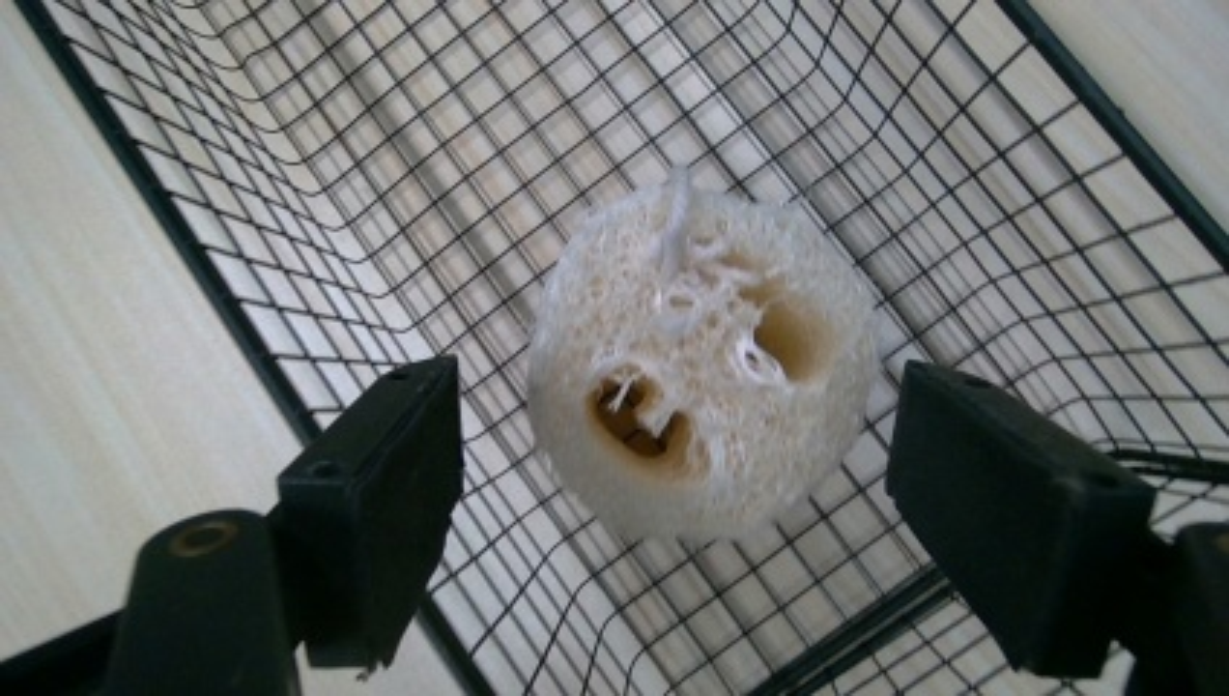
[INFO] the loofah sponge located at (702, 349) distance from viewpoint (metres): 0.11
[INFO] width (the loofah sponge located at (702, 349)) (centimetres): 6
